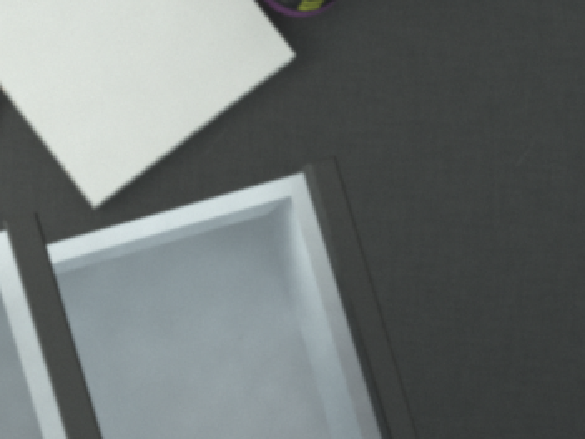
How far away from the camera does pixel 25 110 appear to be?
1.02 meters

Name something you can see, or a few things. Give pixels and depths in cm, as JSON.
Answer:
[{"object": "box", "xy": [98, 5], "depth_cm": 103.2}]

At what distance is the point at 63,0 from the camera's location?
103.0 centimetres

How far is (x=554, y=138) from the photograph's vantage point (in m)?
1.09

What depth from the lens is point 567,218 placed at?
1.08 meters

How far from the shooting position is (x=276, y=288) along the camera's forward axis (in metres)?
0.80

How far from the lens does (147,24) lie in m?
1.03
